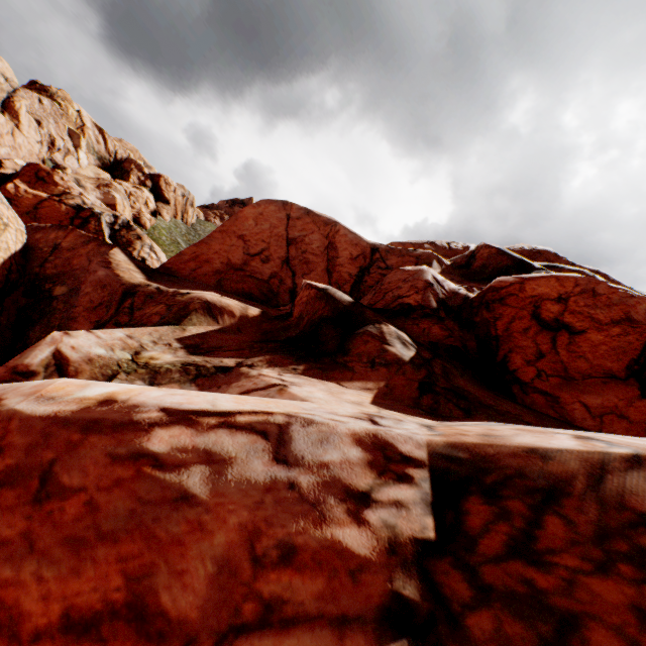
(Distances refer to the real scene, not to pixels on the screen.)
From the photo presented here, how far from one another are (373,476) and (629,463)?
2808 mm

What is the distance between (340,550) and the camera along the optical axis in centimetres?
300

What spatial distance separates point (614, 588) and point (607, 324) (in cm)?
1218

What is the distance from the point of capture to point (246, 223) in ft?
87.0

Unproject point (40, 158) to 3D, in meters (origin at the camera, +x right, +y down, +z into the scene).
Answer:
(-27.66, -16.08, 31.67)

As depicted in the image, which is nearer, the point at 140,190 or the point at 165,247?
the point at 165,247

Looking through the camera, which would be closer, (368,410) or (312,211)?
(368,410)

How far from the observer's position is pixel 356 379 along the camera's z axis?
394 inches

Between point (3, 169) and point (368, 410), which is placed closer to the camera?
point (368, 410)

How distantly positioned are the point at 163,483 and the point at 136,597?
35.7 inches

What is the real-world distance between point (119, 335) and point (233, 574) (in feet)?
30.4

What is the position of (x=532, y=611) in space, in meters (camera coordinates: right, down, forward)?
(1.72, 2.37, 2.66)

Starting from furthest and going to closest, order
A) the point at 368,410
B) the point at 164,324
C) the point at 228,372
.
the point at 164,324, the point at 228,372, the point at 368,410

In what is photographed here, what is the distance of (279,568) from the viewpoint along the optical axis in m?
2.90

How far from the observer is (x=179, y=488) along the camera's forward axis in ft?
10.2

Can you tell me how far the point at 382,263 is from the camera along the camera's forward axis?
22.7m

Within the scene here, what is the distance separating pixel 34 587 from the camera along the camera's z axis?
2.88m

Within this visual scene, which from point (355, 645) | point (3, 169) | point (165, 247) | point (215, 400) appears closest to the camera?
point (355, 645)

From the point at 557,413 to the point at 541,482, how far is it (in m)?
8.83

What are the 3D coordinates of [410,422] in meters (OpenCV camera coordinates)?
(1.61, 1.83, 5.96)

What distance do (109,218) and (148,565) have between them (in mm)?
27805

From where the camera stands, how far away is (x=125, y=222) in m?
25.4

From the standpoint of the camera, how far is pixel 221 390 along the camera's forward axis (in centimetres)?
879
